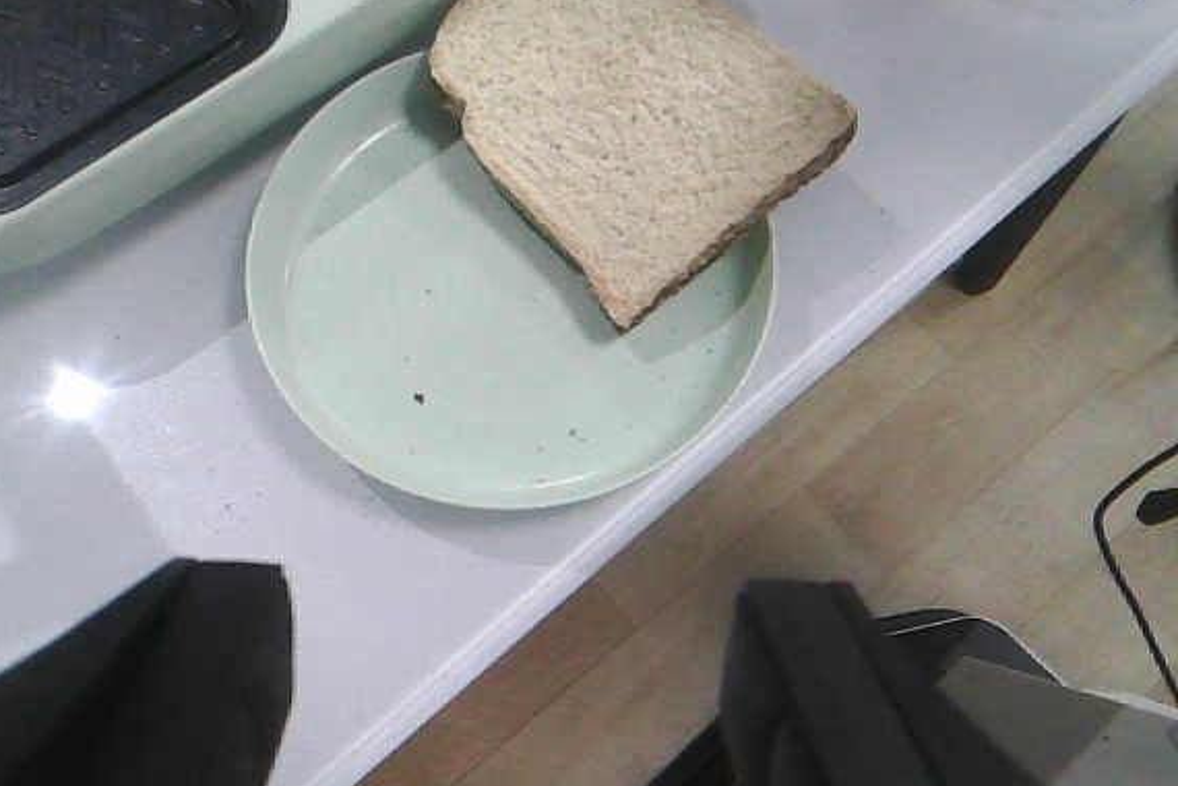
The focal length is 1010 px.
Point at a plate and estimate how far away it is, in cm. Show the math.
Position in the image: (430, 340)
Edge pixels: (261, 199), (711, 419)
Apparent span = sqrt((711 - 261)**2 + (419 - 199)**2) = 501 px
True span ~ 17.6 cm
Depth = focal length * true span / apparent span = 1010 * 17.6 / 501 = 35.5 cm
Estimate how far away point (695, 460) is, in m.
0.346
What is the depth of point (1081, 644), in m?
1.082
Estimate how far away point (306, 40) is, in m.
0.345
